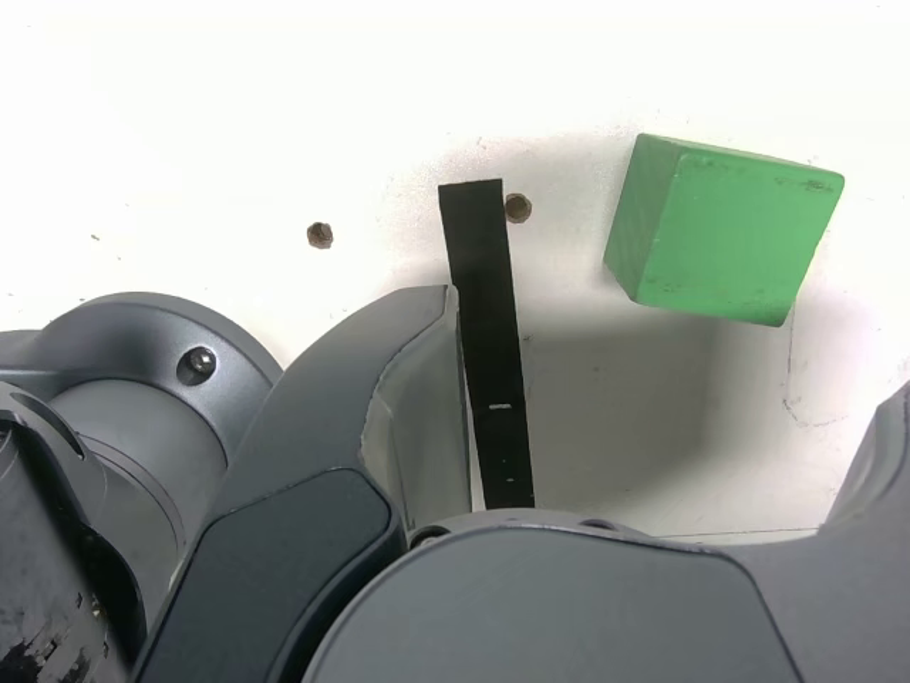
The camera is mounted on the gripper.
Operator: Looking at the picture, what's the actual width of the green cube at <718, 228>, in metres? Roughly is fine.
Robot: 0.05 m
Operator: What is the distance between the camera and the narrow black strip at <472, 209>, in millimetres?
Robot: 174 mm
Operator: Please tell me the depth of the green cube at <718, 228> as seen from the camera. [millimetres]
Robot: 134 mm
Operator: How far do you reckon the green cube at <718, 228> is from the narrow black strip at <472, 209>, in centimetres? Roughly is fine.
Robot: 7 cm
